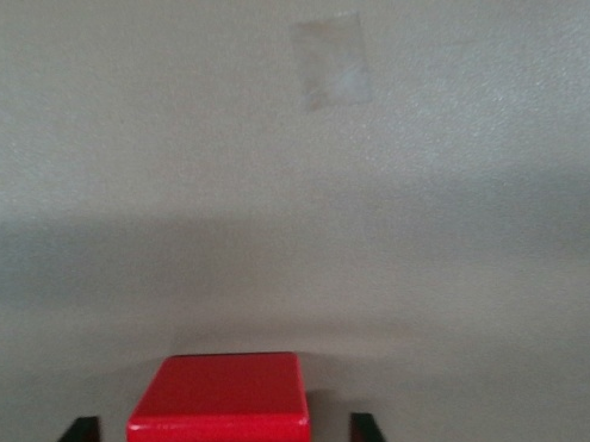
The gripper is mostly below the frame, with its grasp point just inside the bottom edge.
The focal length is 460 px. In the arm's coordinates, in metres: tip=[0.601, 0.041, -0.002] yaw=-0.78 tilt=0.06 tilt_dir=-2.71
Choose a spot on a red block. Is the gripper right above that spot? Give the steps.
Red block: at (219, 439)
Where the gripper would land: (227, 427)
Gap right in the image: about 0.002 m
Gap up in the image: about 0.018 m, ignoring height (the point only appears below the landing spot because of the viewpoint)
Image right, in the arm's axes = (cos(yaw), sin(yaw)) = (cos(-0.78), sin(-0.78)) = (0.711, -0.703)
Image up, in the arm's axes = (-sin(yaw), cos(yaw)) = (0.703, 0.711)
Move = gap right * image right + gap up * image up = 0.002 * (0.711, -0.703) + 0.018 * (0.703, 0.711) = (0.014, 0.011) m
Goal = tip + move = (0.601, 0.041) + (0.014, 0.011) = (0.615, 0.052) m
Distance to move = sqrt(0.014^2 + 0.011^2) = 0.018 m
Lined up (within 0.02 m)? 0.018 < 0.02, so yes
